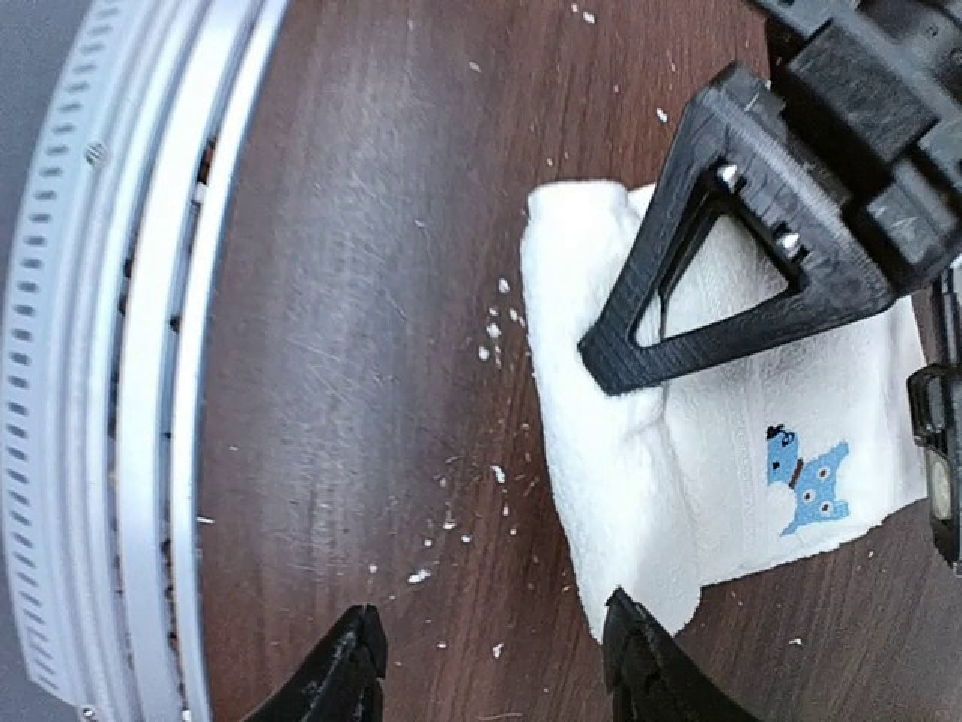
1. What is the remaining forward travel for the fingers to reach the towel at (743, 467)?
Roughly 2.4 inches ahead of the tips.
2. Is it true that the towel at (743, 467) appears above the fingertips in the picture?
Yes.
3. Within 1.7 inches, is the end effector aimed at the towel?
no
